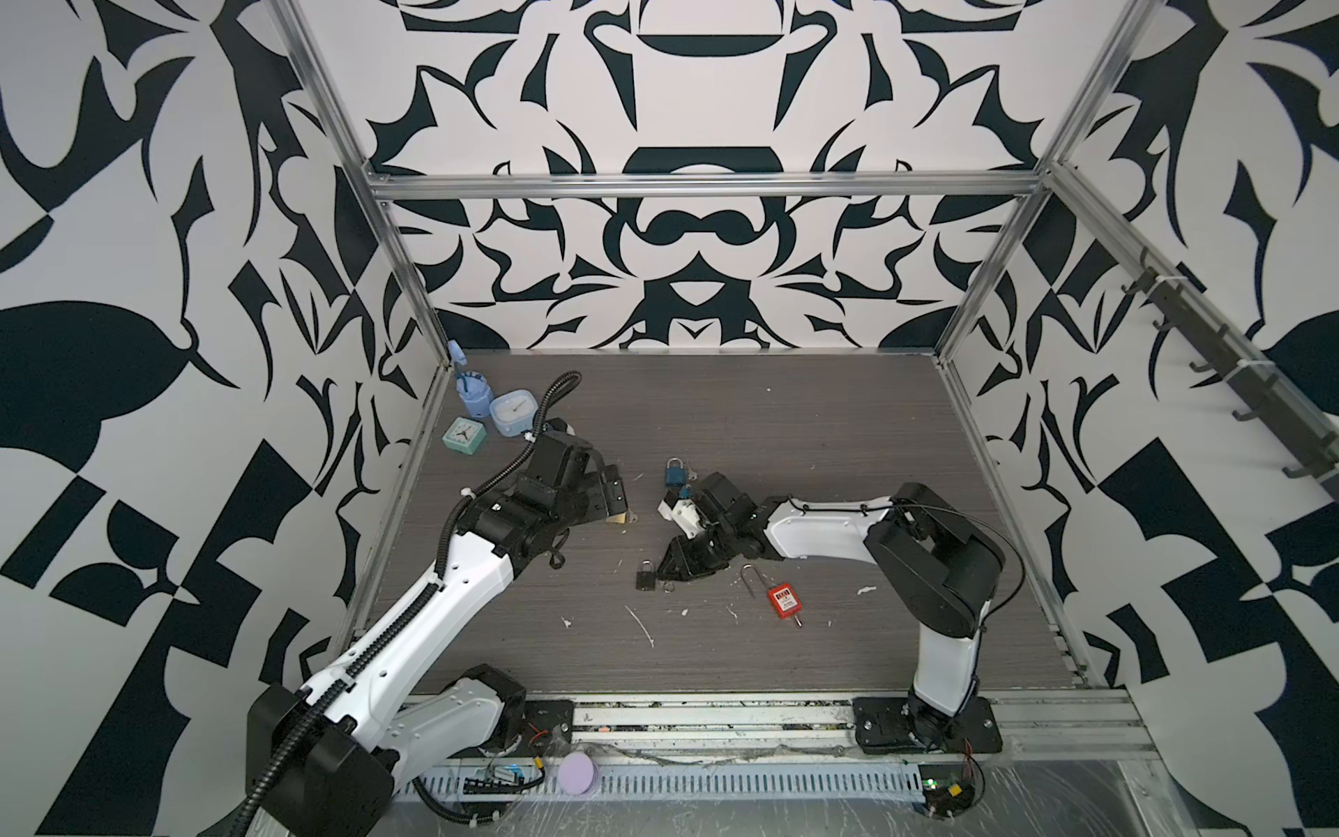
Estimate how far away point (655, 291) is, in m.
1.165
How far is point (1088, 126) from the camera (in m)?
0.865
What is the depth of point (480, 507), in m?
0.547
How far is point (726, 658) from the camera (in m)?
0.821
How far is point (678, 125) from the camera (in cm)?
89.5
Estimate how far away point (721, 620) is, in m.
0.862
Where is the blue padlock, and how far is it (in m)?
(674, 477), 1.017 m
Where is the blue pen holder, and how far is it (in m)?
(475, 392), 1.061 m
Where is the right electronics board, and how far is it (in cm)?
(948, 792), 71.4 cm
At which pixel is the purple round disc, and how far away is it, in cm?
(577, 774), 64.3 cm
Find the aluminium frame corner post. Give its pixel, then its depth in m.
(292, 17), 0.751 m
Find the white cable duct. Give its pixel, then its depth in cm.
(419, 784), 70.6 cm
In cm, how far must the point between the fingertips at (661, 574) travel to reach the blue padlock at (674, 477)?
19.5
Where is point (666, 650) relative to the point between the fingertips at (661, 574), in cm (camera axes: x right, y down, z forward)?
0.9, 9.9, -6.3
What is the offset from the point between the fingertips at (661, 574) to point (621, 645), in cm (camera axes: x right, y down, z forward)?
-6.3, 9.6, -5.4
